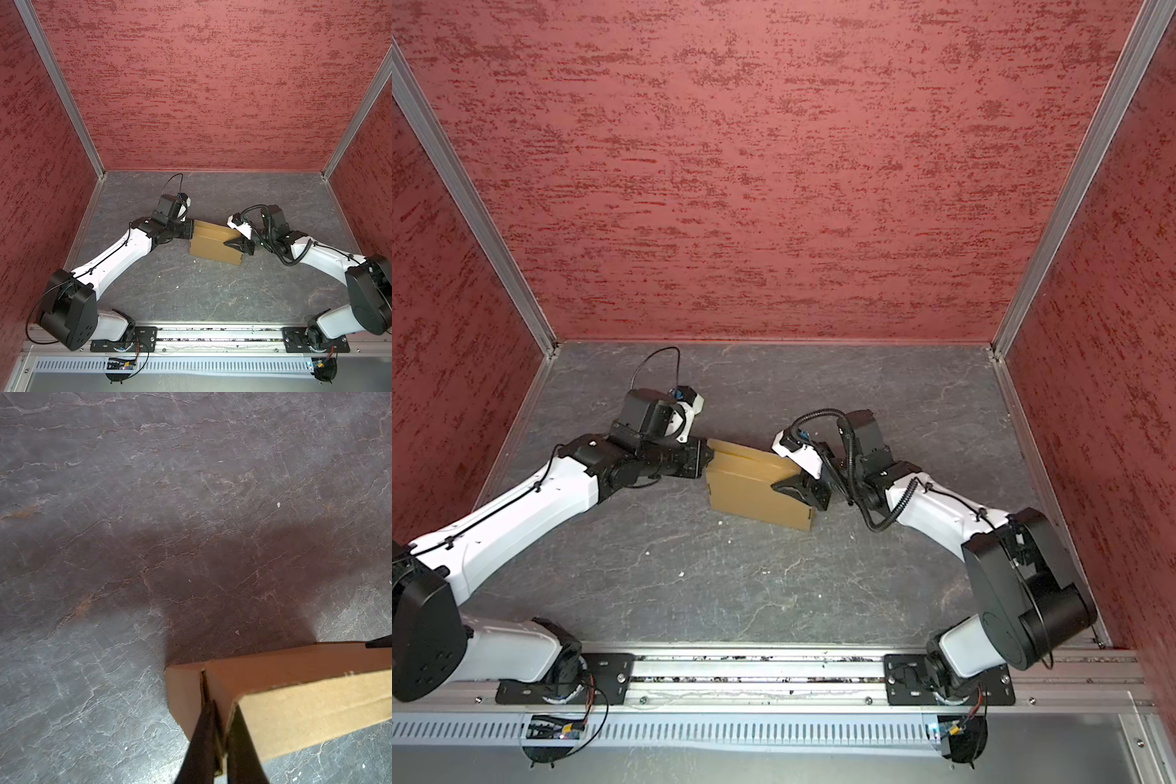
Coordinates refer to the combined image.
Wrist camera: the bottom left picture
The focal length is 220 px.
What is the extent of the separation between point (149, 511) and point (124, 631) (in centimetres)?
12.8

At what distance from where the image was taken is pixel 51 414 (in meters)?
0.253

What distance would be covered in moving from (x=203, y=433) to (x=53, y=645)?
0.290m

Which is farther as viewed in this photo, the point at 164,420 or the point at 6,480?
the point at 164,420

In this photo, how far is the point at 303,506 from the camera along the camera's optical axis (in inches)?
12.52

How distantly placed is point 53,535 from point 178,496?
13.5 cm

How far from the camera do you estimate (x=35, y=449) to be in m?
0.243

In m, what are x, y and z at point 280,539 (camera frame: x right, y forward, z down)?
(0.118, 0.296, -0.064)

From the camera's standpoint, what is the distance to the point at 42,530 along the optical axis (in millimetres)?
231

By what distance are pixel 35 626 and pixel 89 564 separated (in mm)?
68

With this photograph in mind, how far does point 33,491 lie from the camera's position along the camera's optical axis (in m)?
0.235

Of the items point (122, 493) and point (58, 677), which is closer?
point (58, 677)

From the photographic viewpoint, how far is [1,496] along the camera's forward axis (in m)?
0.229

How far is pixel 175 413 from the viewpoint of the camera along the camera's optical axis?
0.952ft

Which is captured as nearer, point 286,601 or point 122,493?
point 122,493

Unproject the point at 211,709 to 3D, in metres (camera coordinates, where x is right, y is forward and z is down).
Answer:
(0.007, 0.086, 0.044)

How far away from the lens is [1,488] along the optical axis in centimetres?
23.0
